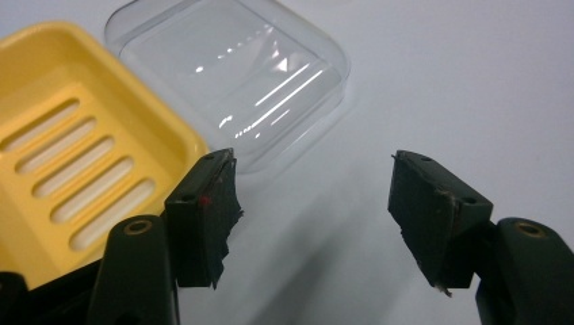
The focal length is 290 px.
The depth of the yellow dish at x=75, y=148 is 15cm.
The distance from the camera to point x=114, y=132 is 15cm.
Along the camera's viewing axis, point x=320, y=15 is 21cm out.
